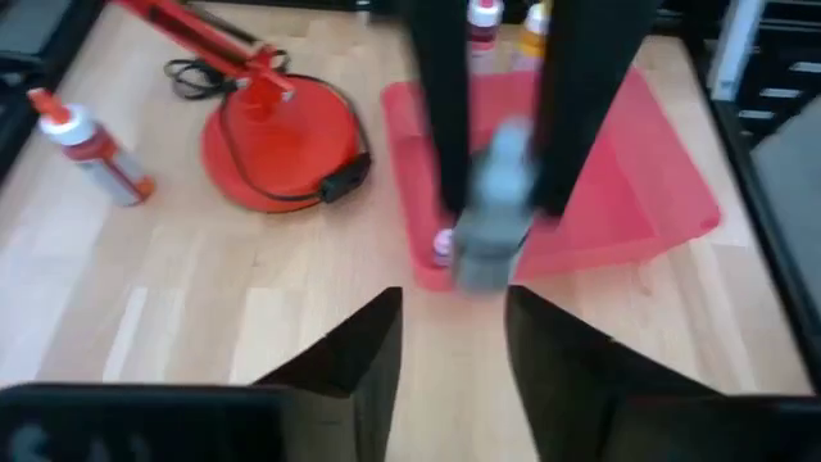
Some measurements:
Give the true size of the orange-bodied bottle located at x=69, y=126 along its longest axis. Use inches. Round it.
The longest side of the orange-bodied bottle located at x=69, y=126 is approximately 5 inches.
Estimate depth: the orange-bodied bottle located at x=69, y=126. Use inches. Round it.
The orange-bodied bottle located at x=69, y=126 is at a depth of 12 inches.
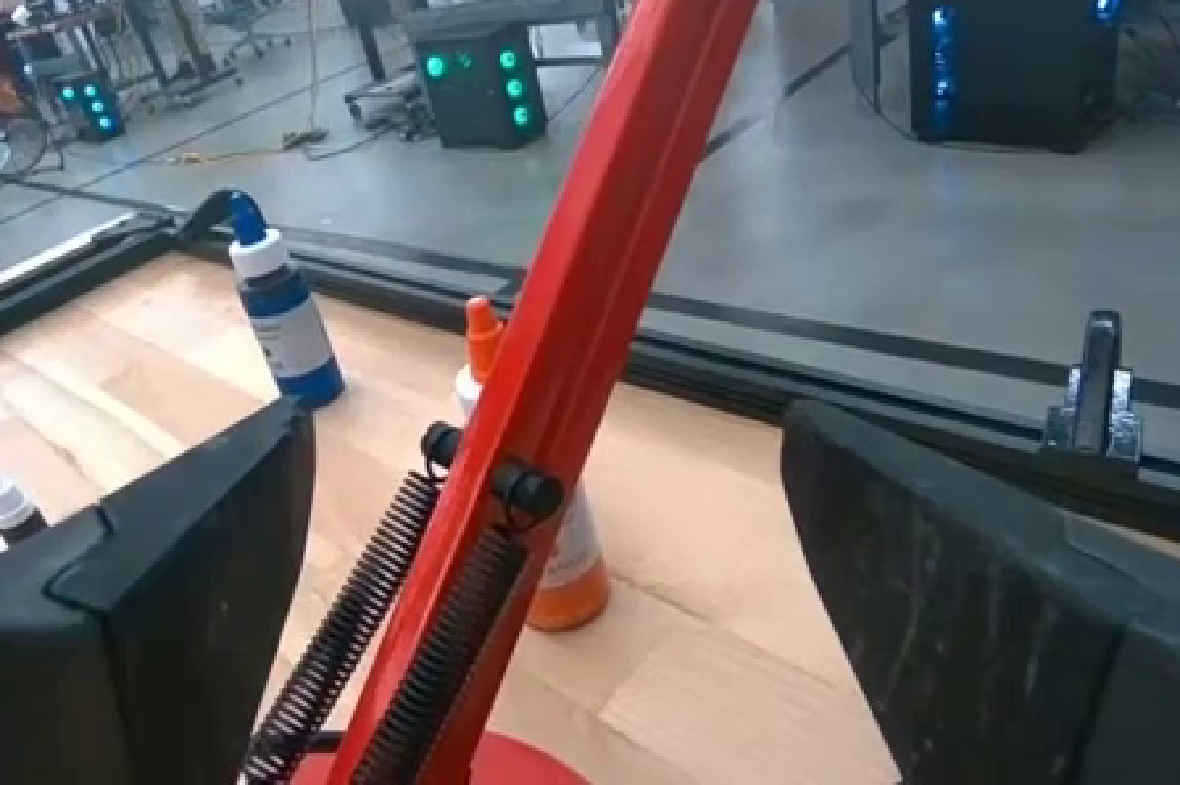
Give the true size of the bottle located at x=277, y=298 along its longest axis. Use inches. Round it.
The longest side of the bottle located at x=277, y=298 is approximately 5 inches.
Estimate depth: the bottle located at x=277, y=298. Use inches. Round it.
The bottle located at x=277, y=298 is at a depth of 17 inches.
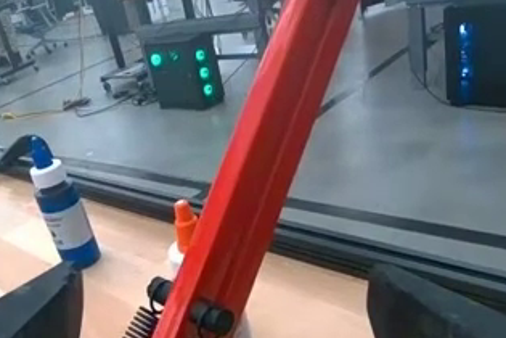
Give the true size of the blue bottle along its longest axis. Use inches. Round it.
The longest side of the blue bottle is approximately 5 inches.
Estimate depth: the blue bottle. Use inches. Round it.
The blue bottle is at a depth of 17 inches.
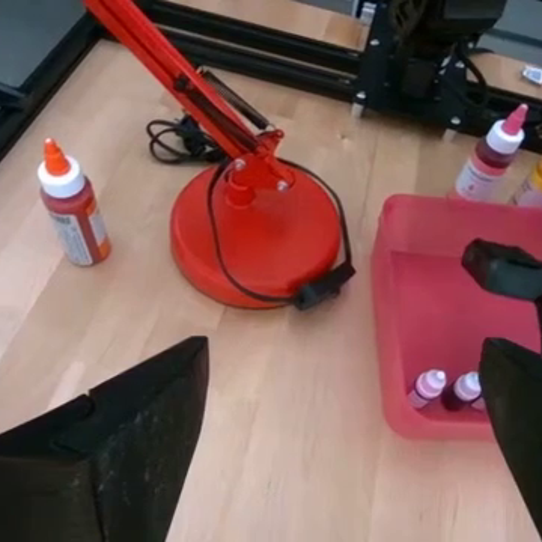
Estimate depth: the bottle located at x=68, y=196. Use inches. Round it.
The bottle located at x=68, y=196 is at a depth of 13 inches.
